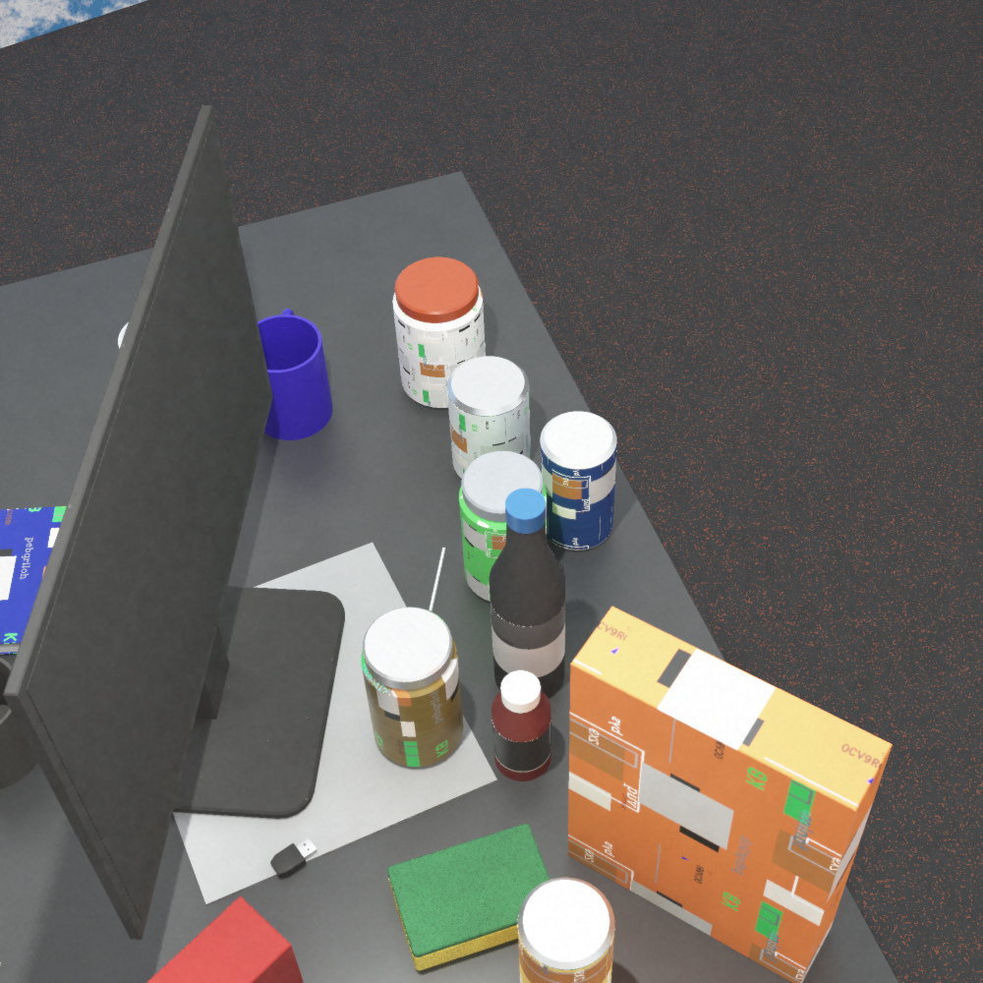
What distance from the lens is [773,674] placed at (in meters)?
2.400

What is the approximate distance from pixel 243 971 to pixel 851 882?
51.90 inches

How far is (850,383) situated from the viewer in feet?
9.159

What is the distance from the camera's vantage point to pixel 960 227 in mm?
3053

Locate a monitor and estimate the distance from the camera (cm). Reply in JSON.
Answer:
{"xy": [168, 575], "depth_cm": 107.8}

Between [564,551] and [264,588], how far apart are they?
271mm

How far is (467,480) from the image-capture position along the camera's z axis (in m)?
1.272

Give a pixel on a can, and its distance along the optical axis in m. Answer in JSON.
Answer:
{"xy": [578, 479], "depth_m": 1.304}

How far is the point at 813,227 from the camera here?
3067 mm

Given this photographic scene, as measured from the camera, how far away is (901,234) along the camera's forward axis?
304.5cm

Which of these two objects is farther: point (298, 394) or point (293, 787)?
point (298, 394)

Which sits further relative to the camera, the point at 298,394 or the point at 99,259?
the point at 99,259

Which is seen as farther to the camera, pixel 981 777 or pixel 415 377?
pixel 981 777

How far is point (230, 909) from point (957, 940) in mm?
1352

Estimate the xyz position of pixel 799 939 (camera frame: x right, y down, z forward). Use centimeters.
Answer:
(21.6, 31.4, 107.0)

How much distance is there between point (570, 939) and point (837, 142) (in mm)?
2538

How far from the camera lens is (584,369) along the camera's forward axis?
283.7 cm

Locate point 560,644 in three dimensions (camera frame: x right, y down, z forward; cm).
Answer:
(5.6, 12.4, 124.2)

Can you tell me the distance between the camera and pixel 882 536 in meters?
2.567
